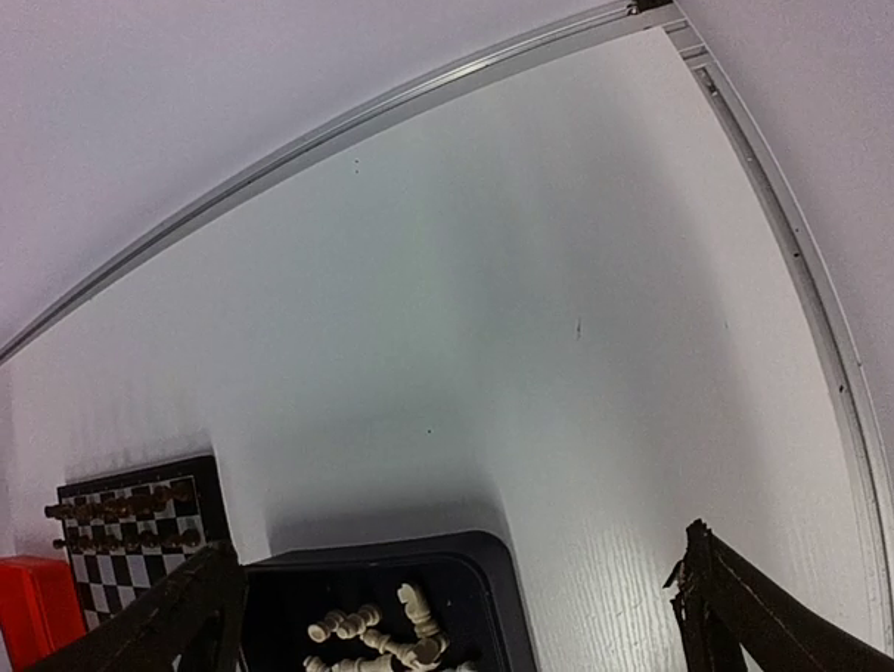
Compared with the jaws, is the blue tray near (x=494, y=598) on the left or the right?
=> Confirmed: right.
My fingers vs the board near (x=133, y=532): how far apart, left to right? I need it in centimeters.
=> My estimate is 30.1 centimeters left.
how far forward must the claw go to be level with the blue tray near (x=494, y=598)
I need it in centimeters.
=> The blue tray near (x=494, y=598) is 8.4 centimeters ahead.
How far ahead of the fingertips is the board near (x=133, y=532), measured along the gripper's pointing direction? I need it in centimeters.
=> 19.0 centimeters along the approach axis.
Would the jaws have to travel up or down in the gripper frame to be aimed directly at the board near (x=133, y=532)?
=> You'd move down.
